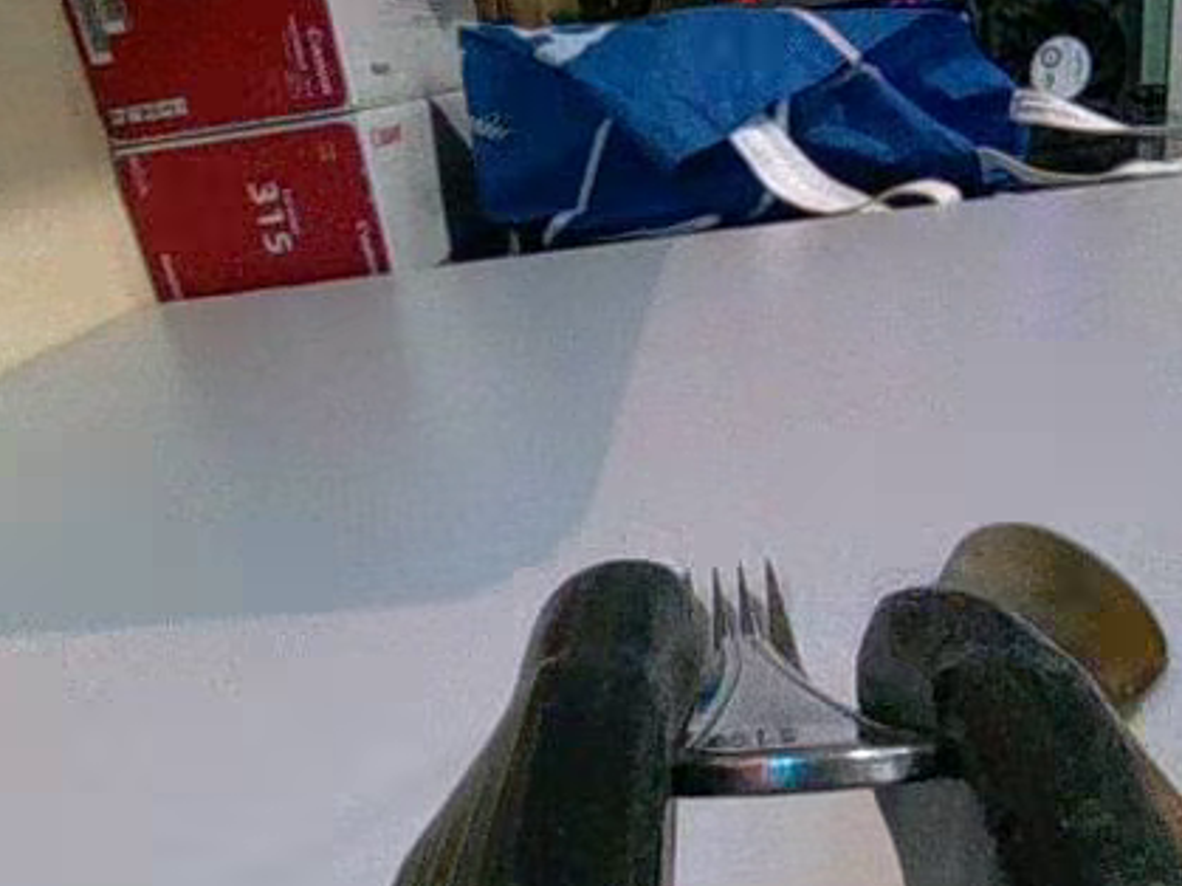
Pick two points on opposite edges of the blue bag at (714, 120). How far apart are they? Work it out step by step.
Physical size ≈ 36.3 cm
Opposite edges: (474, 139), (1012, 97)
Apparent size = sqrt((1012 - 474)^2 + (139 - 97)^2) = 540 px
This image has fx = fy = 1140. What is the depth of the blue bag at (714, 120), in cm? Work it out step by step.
Distance from the camera = focal length * physical size / apparent size = 1140 * 36.3 / 540 = 76.6 cm
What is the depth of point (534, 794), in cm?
6.7
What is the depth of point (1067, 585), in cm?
22.3
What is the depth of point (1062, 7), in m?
0.854
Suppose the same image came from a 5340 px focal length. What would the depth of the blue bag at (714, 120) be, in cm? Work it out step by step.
Distance from the camera = focal length * physical size / apparent size = 5340 * 36.3 / 540 = 359.0 cm
